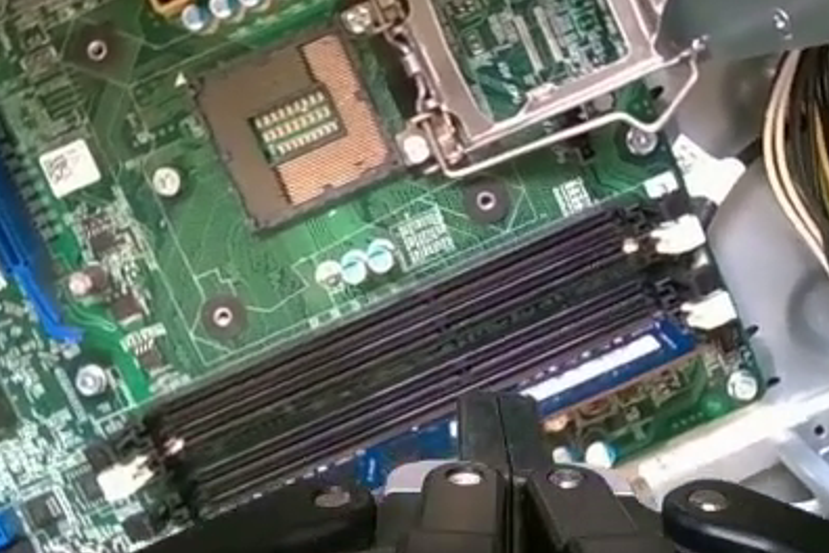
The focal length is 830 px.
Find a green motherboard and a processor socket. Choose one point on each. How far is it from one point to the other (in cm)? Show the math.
Green motherboard: pixel (124, 288), depth ≈ 21.5 cm
Processor socket: pixel (304, 122), depth ≈ 21.1 cm
Offset in the image plane ≈ 6.4 cm
Depth offset = 21.5 - 21.1 = 0.4 cm
Total distance = √(offset in the image plane² + depth offset²) = √(6.4² + 0.4²) = 6.4 cm
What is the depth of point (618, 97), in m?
0.211
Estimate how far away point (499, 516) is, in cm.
10.7
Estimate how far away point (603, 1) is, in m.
0.193
